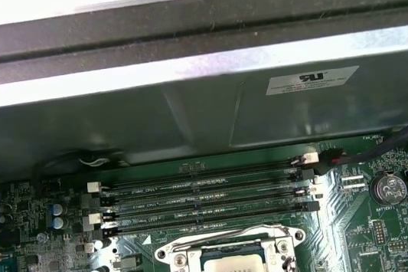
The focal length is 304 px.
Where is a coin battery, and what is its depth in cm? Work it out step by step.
Location: (387, 187)
Edge pixels: (371, 189), (406, 189)
Span in pixels = 406 - 371 = 35 px
Real span: about 2.3 cm
Depth = focal length * real span / span in pixels = 304 * 2.3 / 35 = 20.0 cm
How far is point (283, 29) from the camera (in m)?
0.067
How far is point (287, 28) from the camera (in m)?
0.067
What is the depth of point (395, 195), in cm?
20.2
